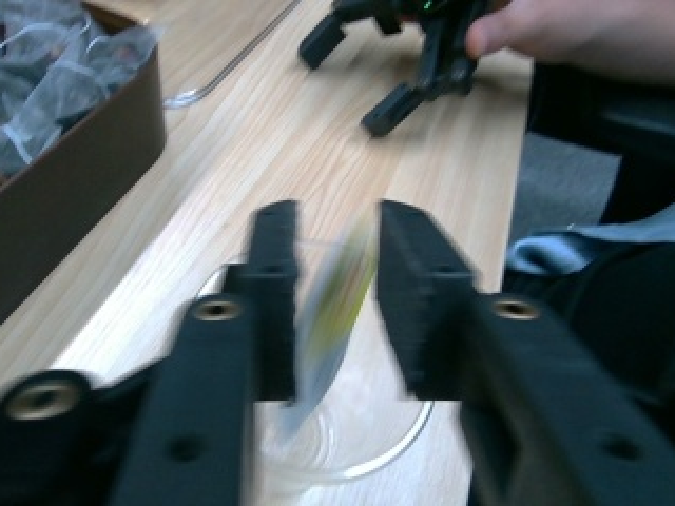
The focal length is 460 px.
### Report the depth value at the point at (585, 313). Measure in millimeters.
308 mm

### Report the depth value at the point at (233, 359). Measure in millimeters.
65 mm

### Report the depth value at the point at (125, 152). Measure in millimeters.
243 mm

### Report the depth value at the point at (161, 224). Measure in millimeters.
253 mm

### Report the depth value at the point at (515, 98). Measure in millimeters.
398 mm

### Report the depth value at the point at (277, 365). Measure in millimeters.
87 mm

